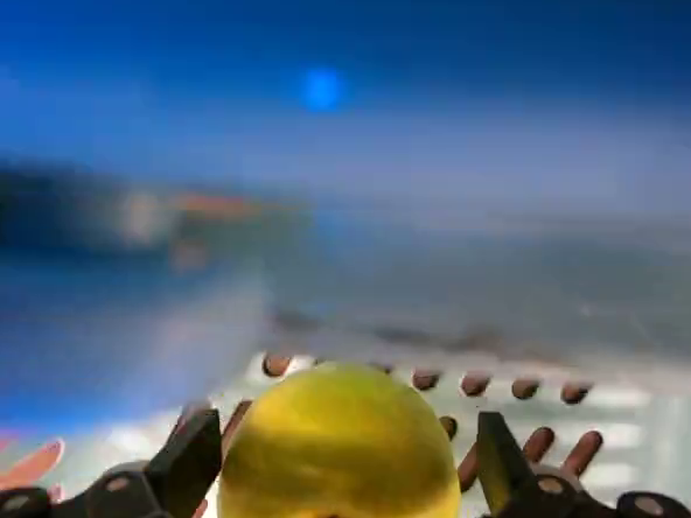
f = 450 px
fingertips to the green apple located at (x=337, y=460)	3.1 cm
